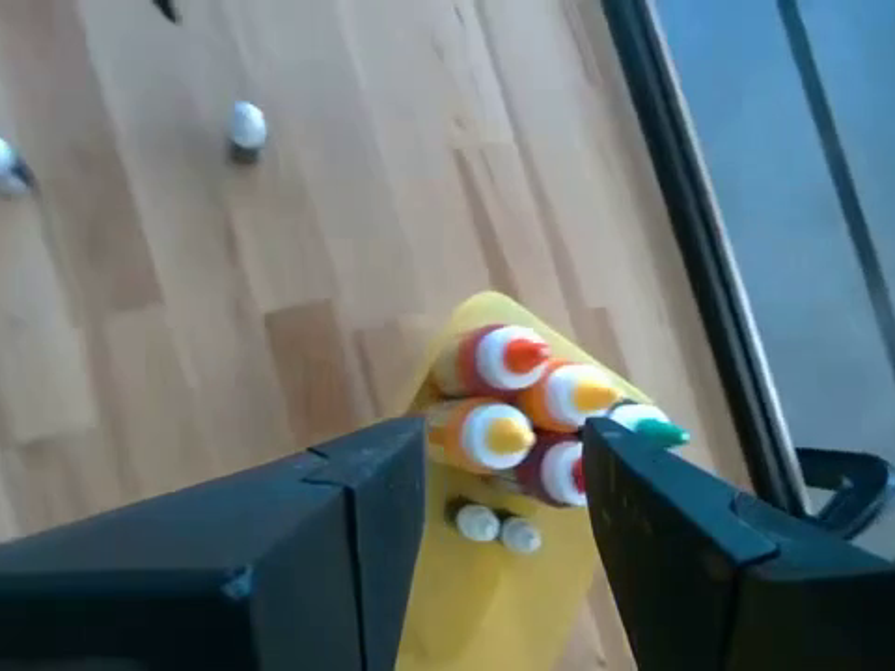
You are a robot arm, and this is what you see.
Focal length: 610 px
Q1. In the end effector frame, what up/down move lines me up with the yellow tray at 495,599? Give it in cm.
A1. Down by 20.9 centimetres.

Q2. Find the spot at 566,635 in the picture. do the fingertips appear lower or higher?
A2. Higher.

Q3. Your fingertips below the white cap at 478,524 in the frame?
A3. No.

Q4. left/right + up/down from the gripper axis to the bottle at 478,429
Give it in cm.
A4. Left by 0.1 centimetres / down by 7.0 centimetres.

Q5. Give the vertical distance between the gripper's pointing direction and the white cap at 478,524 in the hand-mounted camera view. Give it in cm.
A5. Down by 14.5 centimetres.

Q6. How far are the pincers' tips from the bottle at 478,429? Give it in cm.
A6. About 14.6 centimetres.

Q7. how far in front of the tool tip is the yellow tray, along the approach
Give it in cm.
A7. About 17.8 centimetres.

